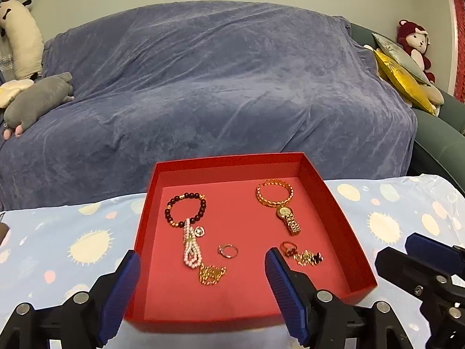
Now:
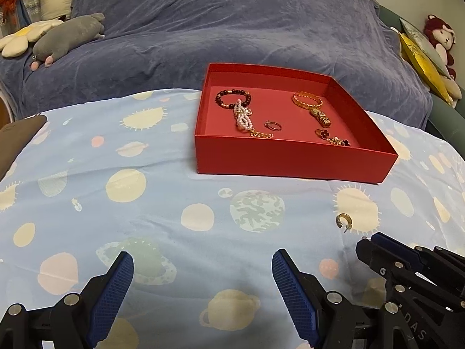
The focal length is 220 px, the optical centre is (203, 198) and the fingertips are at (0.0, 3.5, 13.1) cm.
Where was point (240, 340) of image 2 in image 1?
out of view
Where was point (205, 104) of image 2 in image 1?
[149, 231]
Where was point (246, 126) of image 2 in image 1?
[193, 263]
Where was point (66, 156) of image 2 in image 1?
[26, 289]
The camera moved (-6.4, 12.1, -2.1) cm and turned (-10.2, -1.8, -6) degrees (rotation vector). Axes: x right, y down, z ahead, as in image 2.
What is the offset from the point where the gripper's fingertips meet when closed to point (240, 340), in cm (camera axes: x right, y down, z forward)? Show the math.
Same point in image 1: out of view, so can't triangulate
Estimated depth ≈ 13.0 cm
Right of the camera ≈ 2.6 cm
Down from the camera ≈ 10.0 cm
Offset = (right, down, depth) − fingertips = (2.6, 10.0, 13.0) − (0.0, 3.5, 13.1) = (2.6, 6.5, -0.1) cm
Between the fingers? no
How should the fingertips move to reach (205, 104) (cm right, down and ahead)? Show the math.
Same point in image 1: (149, 231)
Lens distortion: too large to triangulate
Estimated depth ≈ 28.7 cm
Right of the camera ≈ 0.3 cm
Down from the camera ≈ -13.1 cm
Offset = (right, down, depth) − fingertips = (0.3, -13.1, 28.7) − (0.0, 3.5, 13.1) = (0.3, -16.6, 15.6) cm
Between the fingers? no
